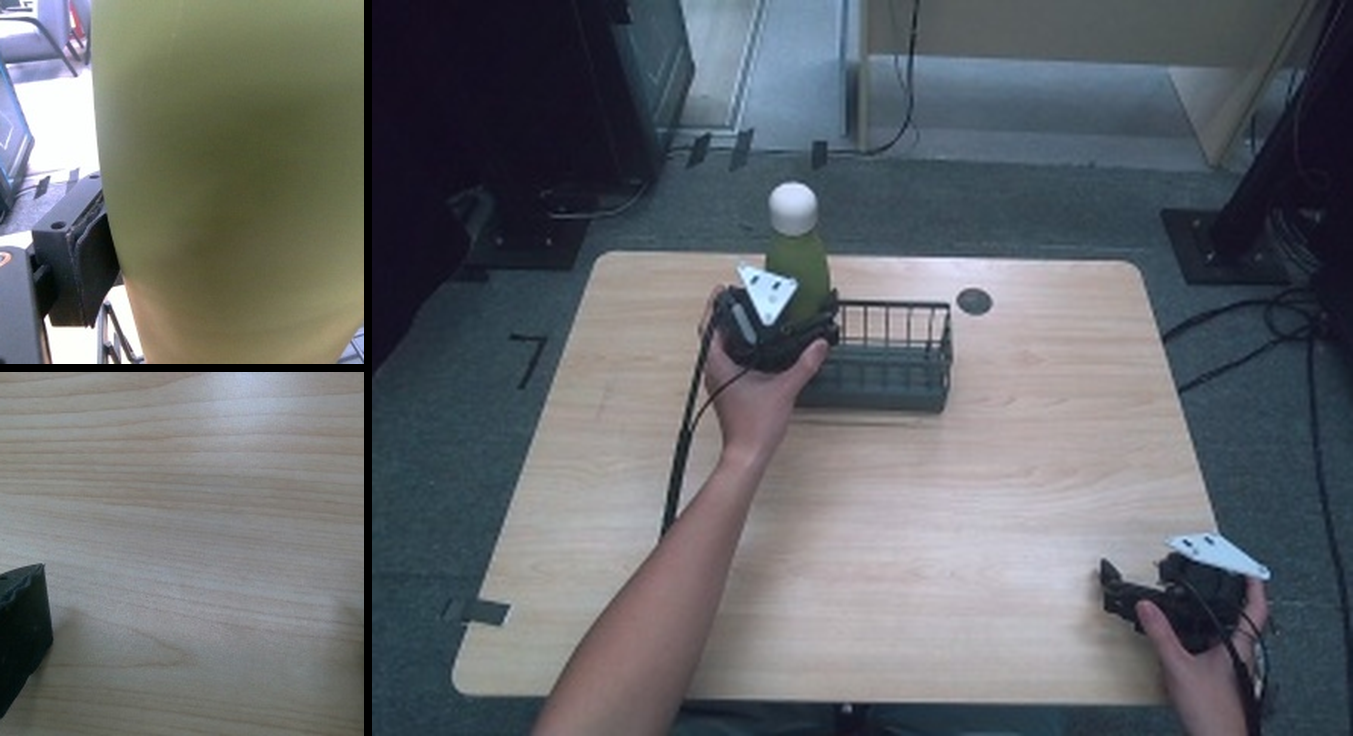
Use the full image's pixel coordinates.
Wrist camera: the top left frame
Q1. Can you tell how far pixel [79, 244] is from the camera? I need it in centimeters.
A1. Pixel [79, 244] sits about 7.5 centimeters away.

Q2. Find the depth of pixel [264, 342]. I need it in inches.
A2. Roughly 2.8 inches from the viewpoint.

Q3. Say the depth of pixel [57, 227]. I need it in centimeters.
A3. Depth: 7.7 centimeters.

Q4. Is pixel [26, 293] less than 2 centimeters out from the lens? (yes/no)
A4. no

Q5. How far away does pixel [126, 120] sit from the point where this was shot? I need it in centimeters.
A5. Somewhere near 5.5 centimeters.

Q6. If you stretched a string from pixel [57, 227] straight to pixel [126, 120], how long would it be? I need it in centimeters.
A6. roughly 3.6 centimeters

